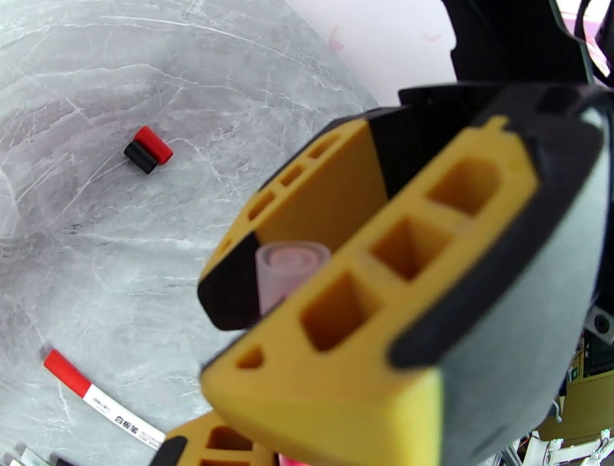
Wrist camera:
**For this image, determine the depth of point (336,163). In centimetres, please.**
7.8 centimetres

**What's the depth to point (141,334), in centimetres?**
21.7 centimetres

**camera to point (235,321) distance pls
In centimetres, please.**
8.1 centimetres

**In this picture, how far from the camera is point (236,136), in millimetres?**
321 millimetres

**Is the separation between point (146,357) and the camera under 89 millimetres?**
no

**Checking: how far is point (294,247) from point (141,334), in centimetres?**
19.9 centimetres

